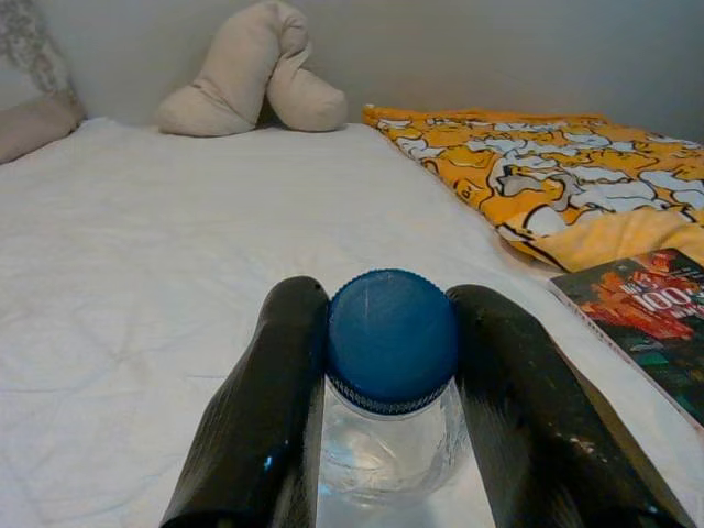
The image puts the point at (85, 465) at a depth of 26.6 centimetres.
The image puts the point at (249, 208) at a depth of 63.9 centimetres.
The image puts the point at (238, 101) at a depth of 105.0 centimetres.
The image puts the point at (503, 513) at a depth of 7.3 centimetres.
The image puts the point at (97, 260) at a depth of 49.0 centimetres.
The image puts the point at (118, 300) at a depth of 42.0 centimetres.
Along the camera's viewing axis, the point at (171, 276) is 46.2 centimetres out.
